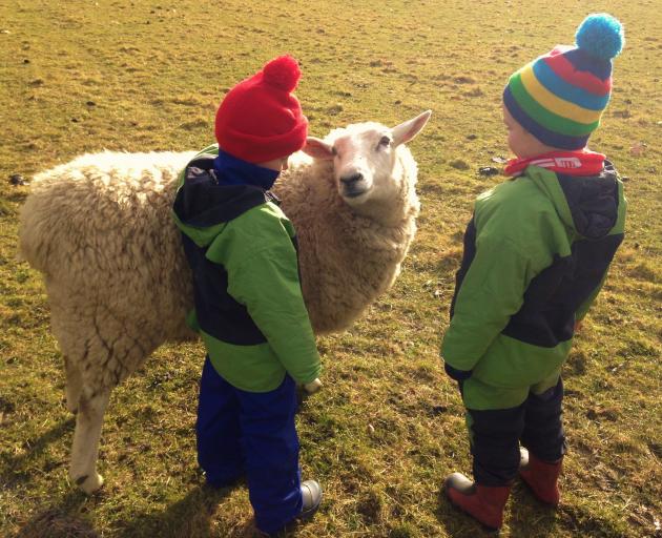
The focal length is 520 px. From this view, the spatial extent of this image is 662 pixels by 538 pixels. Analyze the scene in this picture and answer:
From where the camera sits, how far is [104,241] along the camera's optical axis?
2.82m

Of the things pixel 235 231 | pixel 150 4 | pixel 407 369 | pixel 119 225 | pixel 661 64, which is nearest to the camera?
pixel 235 231

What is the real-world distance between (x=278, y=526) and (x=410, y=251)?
11.4 ft

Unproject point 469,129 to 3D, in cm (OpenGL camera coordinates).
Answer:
(237, 239, -899)

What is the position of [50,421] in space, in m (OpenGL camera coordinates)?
(-1.86, -1.02, -3.49)

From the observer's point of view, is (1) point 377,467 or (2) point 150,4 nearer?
(1) point 377,467

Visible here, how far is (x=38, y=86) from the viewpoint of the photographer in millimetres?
9102

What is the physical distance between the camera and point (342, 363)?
422 centimetres

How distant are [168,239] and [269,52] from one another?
10902mm

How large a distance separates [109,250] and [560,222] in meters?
2.25

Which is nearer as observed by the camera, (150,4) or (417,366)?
(417,366)

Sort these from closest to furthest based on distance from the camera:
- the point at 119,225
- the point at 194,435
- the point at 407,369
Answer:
the point at 119,225, the point at 194,435, the point at 407,369

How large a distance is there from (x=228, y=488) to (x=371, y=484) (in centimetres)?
87

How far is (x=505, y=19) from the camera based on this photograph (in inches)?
700

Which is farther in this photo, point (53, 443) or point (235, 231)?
point (53, 443)

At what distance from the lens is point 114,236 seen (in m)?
2.84

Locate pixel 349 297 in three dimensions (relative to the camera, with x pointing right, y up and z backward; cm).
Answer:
(12, -19, -351)

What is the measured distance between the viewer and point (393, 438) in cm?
358

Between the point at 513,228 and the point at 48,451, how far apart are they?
3.06m

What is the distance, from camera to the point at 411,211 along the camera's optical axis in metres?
3.81

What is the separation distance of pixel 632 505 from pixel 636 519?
9 cm

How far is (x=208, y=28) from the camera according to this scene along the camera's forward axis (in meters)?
14.1

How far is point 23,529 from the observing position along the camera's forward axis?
2836 millimetres
